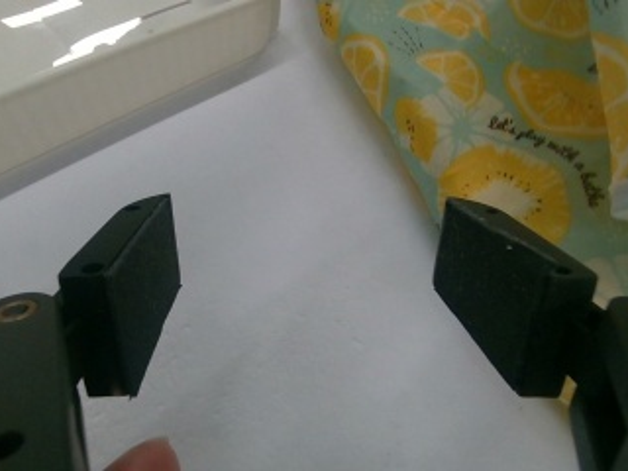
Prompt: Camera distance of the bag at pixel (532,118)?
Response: Approximately 17.2 centimetres.

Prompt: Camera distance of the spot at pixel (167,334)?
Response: Approximately 15.4 centimetres.

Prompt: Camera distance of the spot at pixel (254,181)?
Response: Approximately 19.7 centimetres.

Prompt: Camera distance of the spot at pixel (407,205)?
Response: Approximately 20.0 centimetres.

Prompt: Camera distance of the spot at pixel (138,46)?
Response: Approximately 18.3 centimetres.

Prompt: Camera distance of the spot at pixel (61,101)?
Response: Approximately 17.6 centimetres.

